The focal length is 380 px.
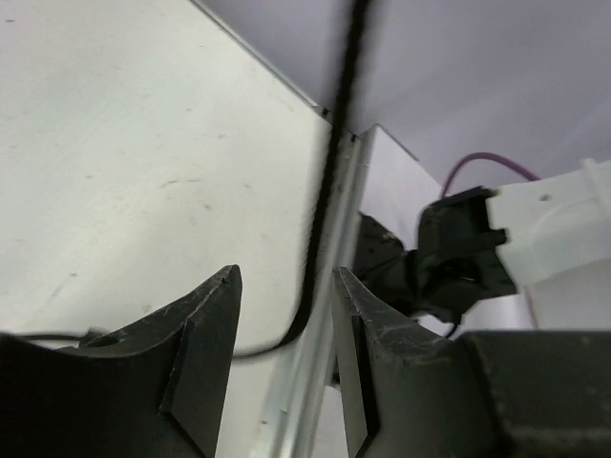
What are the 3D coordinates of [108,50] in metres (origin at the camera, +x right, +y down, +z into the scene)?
(-0.163, -0.157, 0.318)

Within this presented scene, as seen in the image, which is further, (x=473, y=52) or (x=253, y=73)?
(x=473, y=52)

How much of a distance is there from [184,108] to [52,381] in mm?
334

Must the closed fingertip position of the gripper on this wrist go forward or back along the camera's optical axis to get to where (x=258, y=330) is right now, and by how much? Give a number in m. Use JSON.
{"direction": "forward", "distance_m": 0.142}

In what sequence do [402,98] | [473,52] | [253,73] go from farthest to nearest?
[402,98] > [473,52] > [253,73]

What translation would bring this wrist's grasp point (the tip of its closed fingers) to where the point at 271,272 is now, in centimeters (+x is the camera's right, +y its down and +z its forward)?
(-1.8, 1.8, 17.5)

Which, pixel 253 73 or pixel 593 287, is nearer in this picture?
pixel 253 73

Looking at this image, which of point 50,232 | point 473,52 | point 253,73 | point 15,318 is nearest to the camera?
point 15,318

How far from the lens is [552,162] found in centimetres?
55.2

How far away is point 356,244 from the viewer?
412 mm

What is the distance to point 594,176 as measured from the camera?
24.1cm

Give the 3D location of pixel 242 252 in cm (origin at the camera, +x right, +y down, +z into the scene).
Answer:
(-4.7, 1.6, 31.4)

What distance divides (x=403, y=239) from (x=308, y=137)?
17.5 centimetres

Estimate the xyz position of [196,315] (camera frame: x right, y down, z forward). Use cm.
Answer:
(-2.6, 2.1, 9.5)

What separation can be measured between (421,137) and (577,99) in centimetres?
19.7

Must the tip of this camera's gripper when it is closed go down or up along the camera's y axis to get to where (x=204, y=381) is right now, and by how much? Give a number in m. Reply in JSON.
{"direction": "down", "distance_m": 0.024}

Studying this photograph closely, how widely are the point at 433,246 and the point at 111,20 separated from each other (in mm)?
344

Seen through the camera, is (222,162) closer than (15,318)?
No

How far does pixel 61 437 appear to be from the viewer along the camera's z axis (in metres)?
0.05

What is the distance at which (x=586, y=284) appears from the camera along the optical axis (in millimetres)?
567

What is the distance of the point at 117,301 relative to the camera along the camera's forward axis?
0.24 meters

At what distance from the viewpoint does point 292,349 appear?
305mm

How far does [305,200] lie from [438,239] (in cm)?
15.0

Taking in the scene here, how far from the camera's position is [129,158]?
0.937 ft

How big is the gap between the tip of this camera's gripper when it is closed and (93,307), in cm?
14.5

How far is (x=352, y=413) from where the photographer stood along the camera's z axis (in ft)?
0.32

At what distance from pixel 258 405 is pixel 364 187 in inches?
11.67
